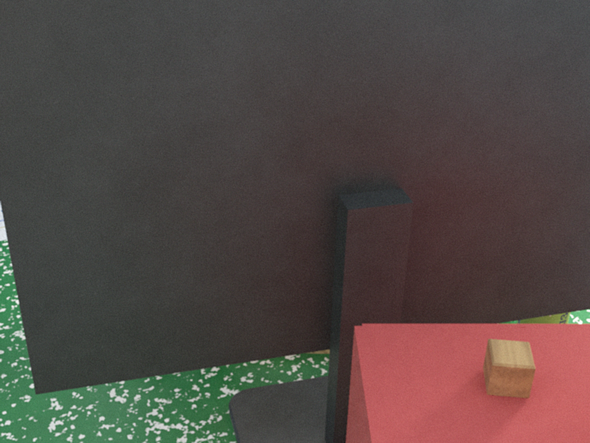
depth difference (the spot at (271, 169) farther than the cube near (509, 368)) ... 126 mm
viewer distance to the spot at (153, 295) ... 655 mm
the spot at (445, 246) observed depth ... 708 mm
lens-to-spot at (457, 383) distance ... 522 mm
